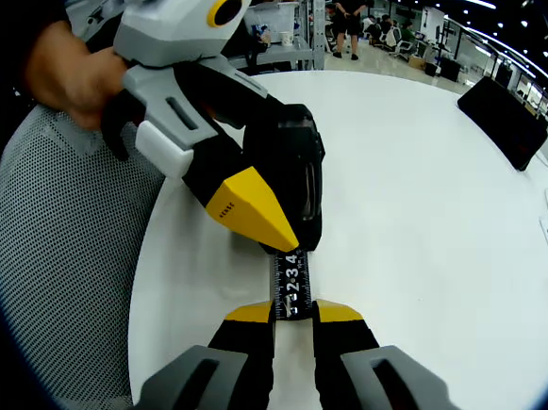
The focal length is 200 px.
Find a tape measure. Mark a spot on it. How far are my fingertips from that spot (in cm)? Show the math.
Where the fingertips would meet: at (294, 299), depth: about 12.5 cm
Tape measure: at (290, 272), depth: about 12.1 cm
Ahead = object depth - fingertip depth = 12.1 - 12.5 = -0.4 cm
Right of the fingertips: about -0.3 cm
Down from the fingertips: about -2.1 cm
Straight-line distance = sqrt(ahead^2 + right^2 + down^2) = sqrt((-0.4)^2 + (-0.3)^2 + (-2.1)^2) = 2.2 cm
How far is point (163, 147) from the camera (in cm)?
7.1
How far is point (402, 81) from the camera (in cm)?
36.3
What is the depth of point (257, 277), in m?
0.14
